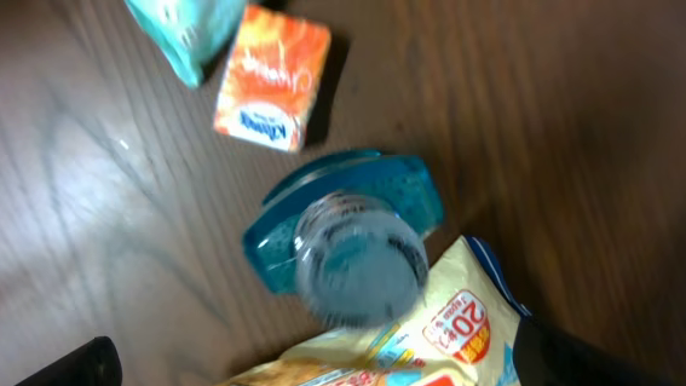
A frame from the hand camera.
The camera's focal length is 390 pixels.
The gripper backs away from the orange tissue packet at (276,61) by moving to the right.
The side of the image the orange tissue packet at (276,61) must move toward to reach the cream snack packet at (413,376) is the right.
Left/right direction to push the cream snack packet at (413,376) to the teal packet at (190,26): left.
